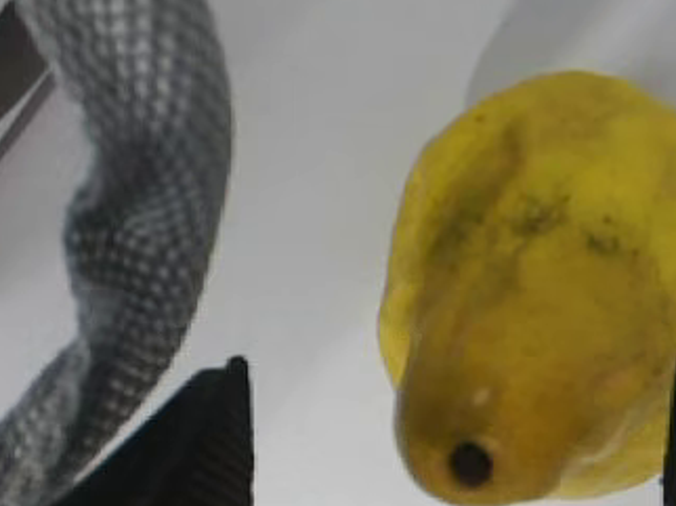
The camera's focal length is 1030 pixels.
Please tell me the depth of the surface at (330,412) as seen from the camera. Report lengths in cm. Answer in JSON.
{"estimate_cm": 22.3}
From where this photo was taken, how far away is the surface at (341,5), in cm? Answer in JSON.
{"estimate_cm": 21.5}
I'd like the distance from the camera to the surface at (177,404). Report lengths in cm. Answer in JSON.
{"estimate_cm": 10.7}
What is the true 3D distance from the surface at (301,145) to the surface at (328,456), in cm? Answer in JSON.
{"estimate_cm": 6.7}
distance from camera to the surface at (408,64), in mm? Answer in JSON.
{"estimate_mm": 214}
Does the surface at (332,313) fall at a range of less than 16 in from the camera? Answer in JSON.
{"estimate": true}
